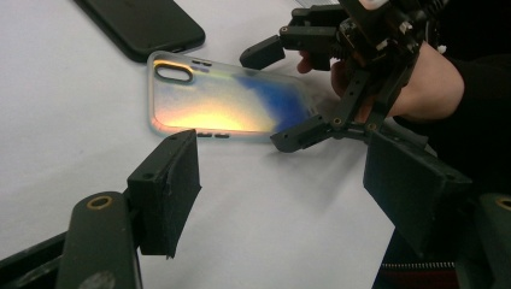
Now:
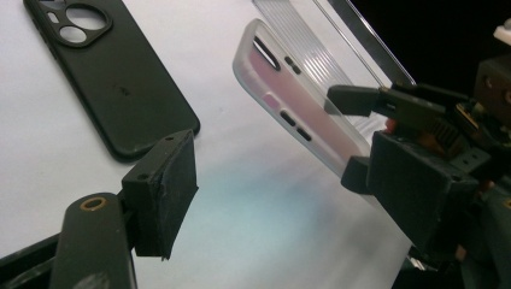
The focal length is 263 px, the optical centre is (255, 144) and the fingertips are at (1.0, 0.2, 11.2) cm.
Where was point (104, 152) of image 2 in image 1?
[119, 53]
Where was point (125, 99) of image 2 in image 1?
[130, 9]
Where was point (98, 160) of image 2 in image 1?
[116, 60]
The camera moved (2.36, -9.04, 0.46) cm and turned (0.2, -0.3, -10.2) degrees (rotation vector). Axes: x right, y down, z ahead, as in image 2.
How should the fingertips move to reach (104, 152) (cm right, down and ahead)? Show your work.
Same point in image 1: (119, 53)
Lens distortion: small
Without the rotation = (119, 53) rotated by (-0.2, 0.3, 10.2) degrees = (139, 32)
Parallax in y = 32 − 152 = -120 px
Pixels from centre = 32 − 144 = -112 px
Depth = (focal length × move down − pixels from centre × move ahead) ÷ parallax = (263 × (-9.04) − (-112) × 0.46) ÷ (-120) = (-2377.52 − (-51.52)) ÷ (-120) = -2326 ÷ (-120) = 19.4 cm
Right of the camera ≈ -11.3 cm
Down from the camera ≈ 0.6 cm
Offset = (right, down, depth) − fingertips = (-11.3, 0.6, 19.4) − (1.0, 0.2, 11.2) = (-12.3, 0.4, 8.2) cm
Would the fingertips close on that exact spot? no
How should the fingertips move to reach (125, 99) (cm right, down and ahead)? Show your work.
Same point in image 1: (130, 9)
Lens distortion: small
Without the rotation = (130, 9) rotated by (-0.2, 0.3, 10.2) degrees = (158, -9)
Parallax in y = -9 − 99 = -108 px
Pixels from centre = -9 − 144 = -153 px
Depth = (focal length × move down − pixels from centre × move ahead) ÷ parallax = (263 × (-9.04) − (-153) × 0.46) ÷ (-108) = (-2377.52 − (-70.38)) ÷ (-108) = -2307.14 ÷ (-108) = 21.4 cm
Right of the camera = (x − centre x) × depth ÷ focal length = (125 − 255) × 21.4 ÷ 263 = -10.6 cm
Down from the camera = (y − centre y) × depth ÷ focal length = (99 − 144) × 21.4 ÷ 263 = -3.7 cm
Offset = (right, down, depth) − fingertips = (-10.6, -3.7, 21.4) − (1.0, 0.2, 11.2) = (-11.6, -3.9, 10.2) cm
Would the fingertips close on that exact spot? no
